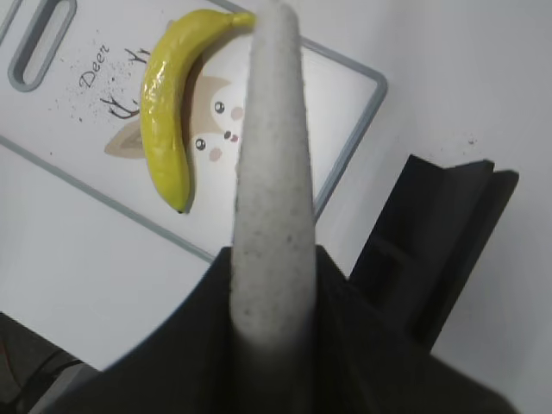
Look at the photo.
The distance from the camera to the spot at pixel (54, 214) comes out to 42.6 cm.
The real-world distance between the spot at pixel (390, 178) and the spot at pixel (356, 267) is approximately 8.4 cm.
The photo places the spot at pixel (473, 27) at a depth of 35.9 cm.
